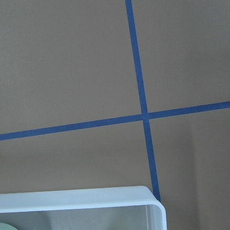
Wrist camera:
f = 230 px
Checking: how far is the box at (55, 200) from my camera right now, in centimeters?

Approximately 30.3 cm.

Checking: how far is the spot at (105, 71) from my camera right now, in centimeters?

Approximately 37.2 cm.

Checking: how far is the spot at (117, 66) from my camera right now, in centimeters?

Approximately 37.1 cm.

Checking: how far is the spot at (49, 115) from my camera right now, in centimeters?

Approximately 37.5 cm.

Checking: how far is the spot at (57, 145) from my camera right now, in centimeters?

Approximately 37.2 cm.

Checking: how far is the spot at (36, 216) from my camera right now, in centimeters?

Approximately 36.9 cm.

